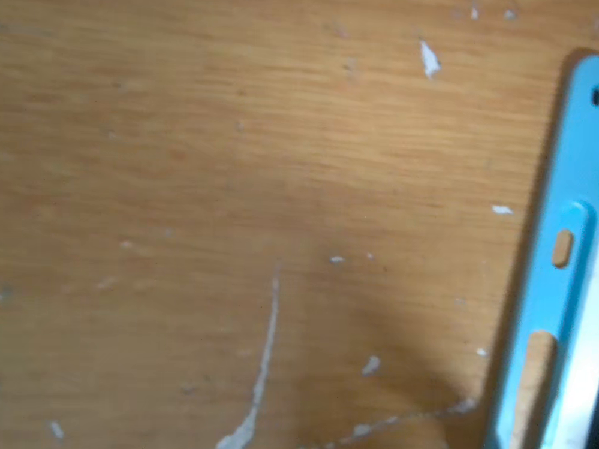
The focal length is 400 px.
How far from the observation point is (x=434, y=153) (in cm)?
9.4

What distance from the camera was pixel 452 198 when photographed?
0.093 meters

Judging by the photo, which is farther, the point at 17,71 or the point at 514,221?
the point at 17,71

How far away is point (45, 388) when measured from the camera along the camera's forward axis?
0.111m

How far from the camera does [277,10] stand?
10.3cm

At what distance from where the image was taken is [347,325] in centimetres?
9.7

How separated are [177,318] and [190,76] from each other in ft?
0.173

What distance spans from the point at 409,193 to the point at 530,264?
0.112 ft

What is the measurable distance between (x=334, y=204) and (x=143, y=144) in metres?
0.045

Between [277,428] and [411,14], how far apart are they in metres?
0.099

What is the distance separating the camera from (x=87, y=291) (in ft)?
0.361

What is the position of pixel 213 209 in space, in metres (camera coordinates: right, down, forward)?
(-0.018, -0.003, 0.105)

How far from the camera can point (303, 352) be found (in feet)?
0.326

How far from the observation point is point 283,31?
0.336 ft

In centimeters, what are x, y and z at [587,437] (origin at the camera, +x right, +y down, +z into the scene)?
(7.1, 5.0, 8.2)

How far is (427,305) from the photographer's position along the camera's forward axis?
0.093 m

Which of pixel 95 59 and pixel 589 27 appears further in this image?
pixel 95 59

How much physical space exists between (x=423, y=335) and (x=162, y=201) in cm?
6.8

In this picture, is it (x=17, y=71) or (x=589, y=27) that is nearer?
(x=589, y=27)

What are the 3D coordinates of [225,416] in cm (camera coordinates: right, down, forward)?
(-1.6, 4.3, 10.3)

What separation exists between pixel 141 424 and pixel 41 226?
1.89 inches
